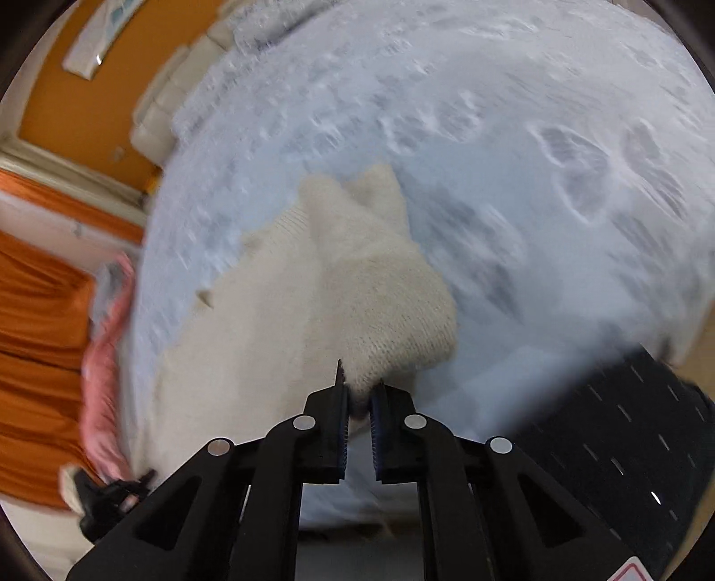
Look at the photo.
- Range to the spot at (353, 183)? No need to be exact.
- around 0.28 m
- Which of the spot at (179, 286) or the spot at (159, 279) is the shorter distance from the camera?
- the spot at (179, 286)
- depth check: the spot at (235, 141) vs the spot at (170, 337), which is farther
- the spot at (235, 141)
- What's the range from the camera to the spot at (503, 388)? No need to be exact.
- around 0.16 m
- How far into the scene is the spot at (180, 115), counting from the camera? No need to be exact.
- around 1.12 m
- The spot at (170, 337) to the spot at (159, 279), how far? No need to be exact.
- around 0.26 m
